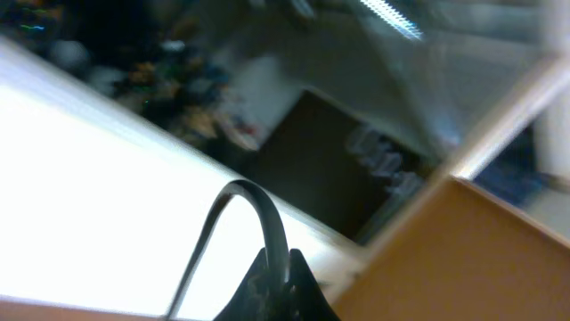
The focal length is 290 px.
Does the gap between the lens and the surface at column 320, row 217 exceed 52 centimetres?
Yes
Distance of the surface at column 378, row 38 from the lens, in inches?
About 80.2 inches from the camera.
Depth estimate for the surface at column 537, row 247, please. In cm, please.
It's about 74.3 centimetres away.
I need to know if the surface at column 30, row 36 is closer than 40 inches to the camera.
No
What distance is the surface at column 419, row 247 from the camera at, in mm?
Around 938 millimetres.
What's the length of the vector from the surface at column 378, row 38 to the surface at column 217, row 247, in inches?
Around 75.4 inches.
